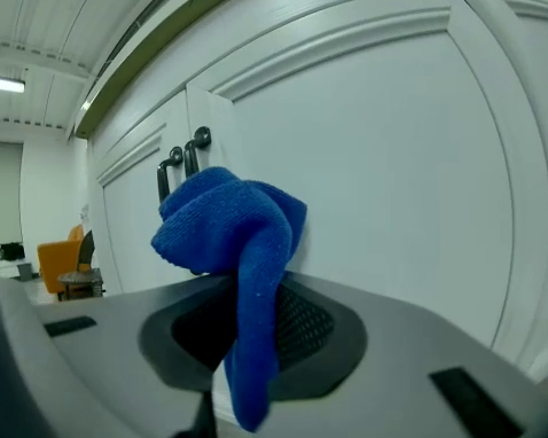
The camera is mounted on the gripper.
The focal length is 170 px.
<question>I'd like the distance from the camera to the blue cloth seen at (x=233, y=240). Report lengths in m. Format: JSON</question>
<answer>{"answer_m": 0.087}</answer>
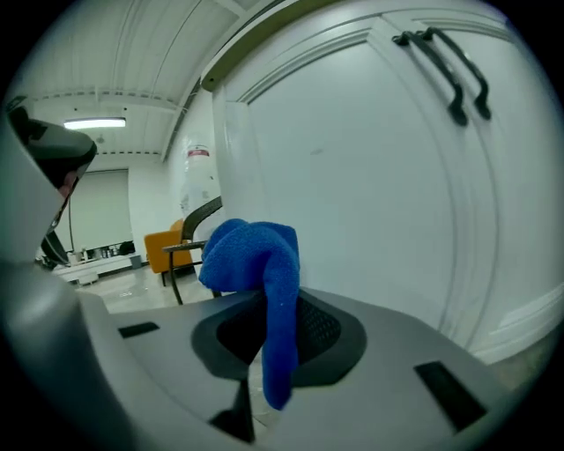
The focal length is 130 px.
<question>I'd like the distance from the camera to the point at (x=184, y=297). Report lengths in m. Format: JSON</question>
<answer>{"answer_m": 0.820}</answer>
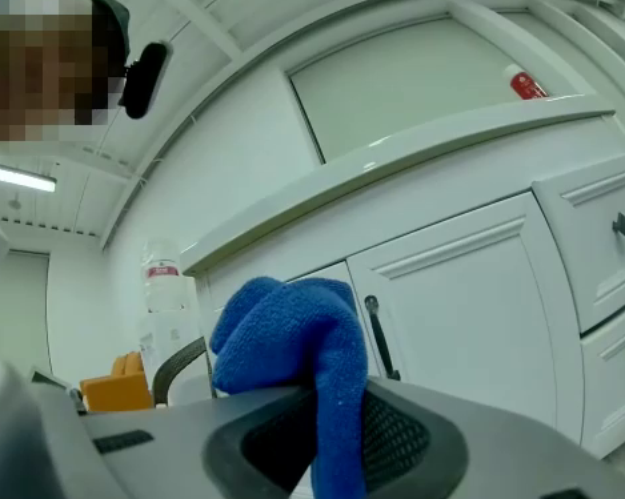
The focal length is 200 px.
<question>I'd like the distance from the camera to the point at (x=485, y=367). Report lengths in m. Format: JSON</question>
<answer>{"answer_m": 0.175}</answer>
